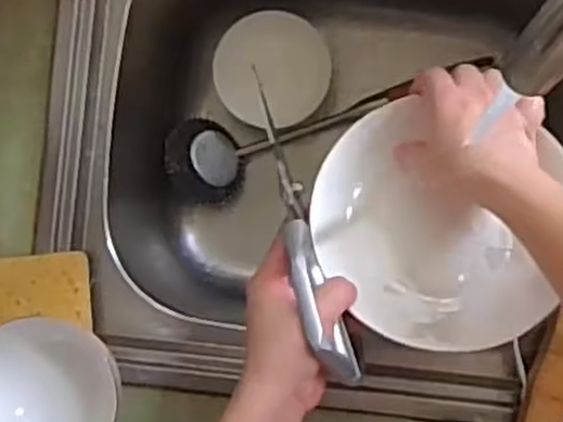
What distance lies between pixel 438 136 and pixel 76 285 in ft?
1.024

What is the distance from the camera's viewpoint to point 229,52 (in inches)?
30.51

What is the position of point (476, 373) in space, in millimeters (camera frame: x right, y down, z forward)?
(152, 127, 622)

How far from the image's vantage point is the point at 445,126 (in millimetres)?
499

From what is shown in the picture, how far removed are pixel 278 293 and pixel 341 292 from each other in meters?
0.040

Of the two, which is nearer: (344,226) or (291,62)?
(344,226)

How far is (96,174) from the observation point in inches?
26.04

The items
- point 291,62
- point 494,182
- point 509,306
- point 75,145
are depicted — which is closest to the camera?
point 494,182

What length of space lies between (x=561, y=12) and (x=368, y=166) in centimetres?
28.4

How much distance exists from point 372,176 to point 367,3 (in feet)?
1.014

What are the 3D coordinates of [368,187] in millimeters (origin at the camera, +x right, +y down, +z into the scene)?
(61, -17, 562)

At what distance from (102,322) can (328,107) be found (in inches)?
12.87

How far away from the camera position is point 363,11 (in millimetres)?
813

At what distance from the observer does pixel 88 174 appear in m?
0.659

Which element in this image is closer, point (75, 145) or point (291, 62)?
point (75, 145)

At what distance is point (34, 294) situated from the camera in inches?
24.85

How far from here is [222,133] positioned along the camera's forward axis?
82.1 cm

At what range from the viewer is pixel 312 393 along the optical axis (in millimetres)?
500

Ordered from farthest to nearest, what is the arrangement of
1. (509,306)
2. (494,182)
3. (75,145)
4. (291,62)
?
(291,62) → (75,145) → (509,306) → (494,182)

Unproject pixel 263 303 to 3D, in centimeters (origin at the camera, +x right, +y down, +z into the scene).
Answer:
(-1.1, 5.7, 50.0)

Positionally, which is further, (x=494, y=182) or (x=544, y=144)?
(x=544, y=144)

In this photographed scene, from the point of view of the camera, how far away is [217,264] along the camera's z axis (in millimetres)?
835
